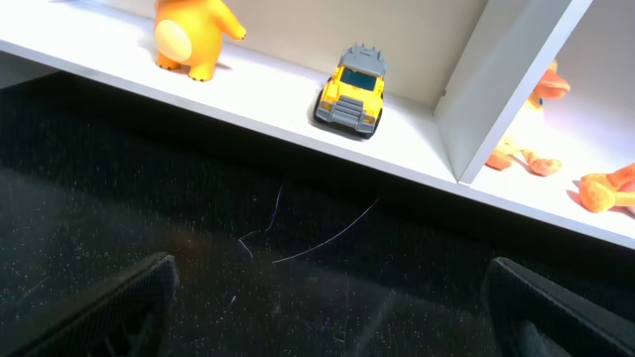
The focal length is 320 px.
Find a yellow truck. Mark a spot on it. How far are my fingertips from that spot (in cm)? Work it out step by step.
Where the fingertips would meet: pixel (311, 298), depth ~ 9.6 cm
Yellow truck: pixel (349, 104), depth ~ 29.2 cm
Ahead = object depth - fingertip depth = 29.2 - 9.6 = 19.6 cm
Right of the fingertips ~ 3.5 cm
Down from the fingertips ~ -10.3 cm
Distance = sqrt(ahead**2 + right**2 + down**2) = sqrt(19.6**2 + 3.5**2 + (-10.3)**2) = 22.4 cm
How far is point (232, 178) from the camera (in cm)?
37.2
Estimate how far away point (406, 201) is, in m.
0.42
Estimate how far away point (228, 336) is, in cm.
22.7
